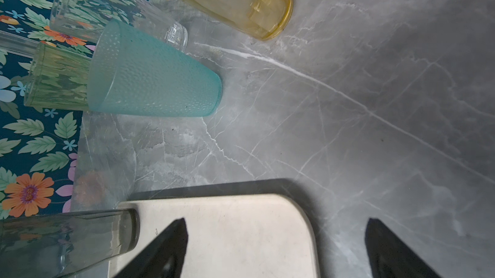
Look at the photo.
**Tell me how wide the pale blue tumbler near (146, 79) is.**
about 7.0 centimetres

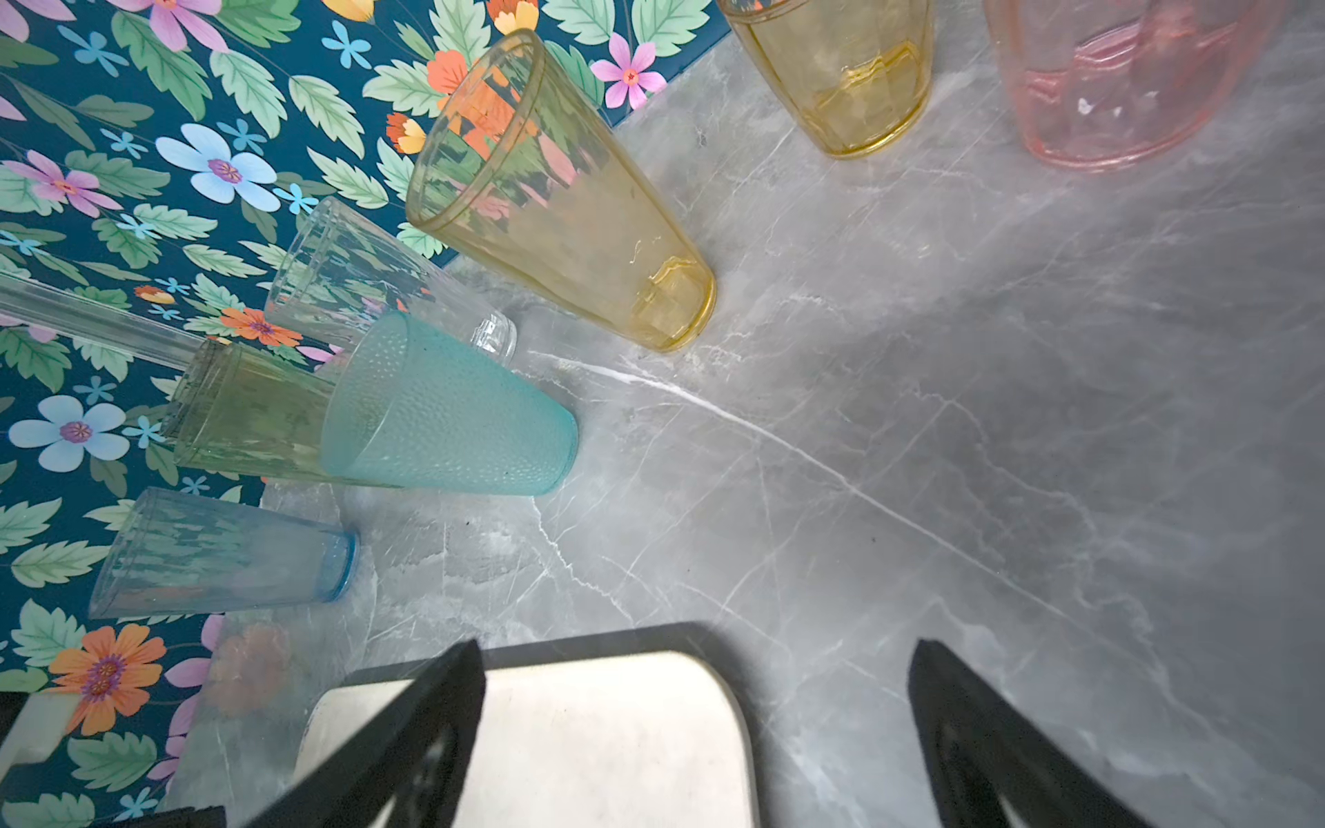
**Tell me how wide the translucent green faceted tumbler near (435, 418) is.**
about 7.0 centimetres

